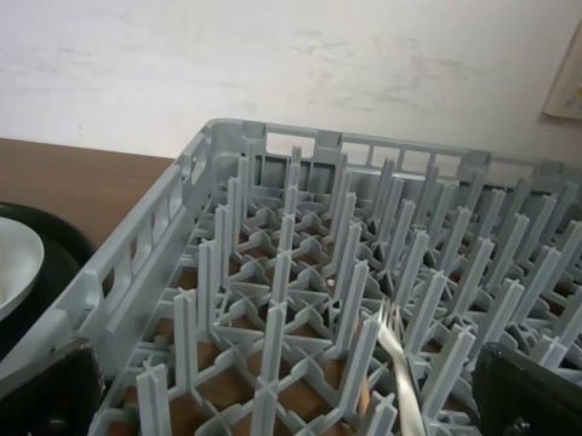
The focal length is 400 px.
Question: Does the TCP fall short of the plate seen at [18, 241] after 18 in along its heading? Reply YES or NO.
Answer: NO

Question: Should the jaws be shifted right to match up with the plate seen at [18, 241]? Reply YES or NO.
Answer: NO

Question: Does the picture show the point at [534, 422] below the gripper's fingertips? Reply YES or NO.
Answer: YES

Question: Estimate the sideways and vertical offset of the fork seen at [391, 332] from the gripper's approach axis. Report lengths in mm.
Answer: right: 81 mm, then down: 141 mm

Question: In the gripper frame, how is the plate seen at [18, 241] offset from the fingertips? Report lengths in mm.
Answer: left: 253 mm, then down: 103 mm, then forward: 250 mm

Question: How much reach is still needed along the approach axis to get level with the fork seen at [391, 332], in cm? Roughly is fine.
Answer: ~17 cm

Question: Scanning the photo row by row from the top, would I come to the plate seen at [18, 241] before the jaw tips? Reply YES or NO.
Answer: YES

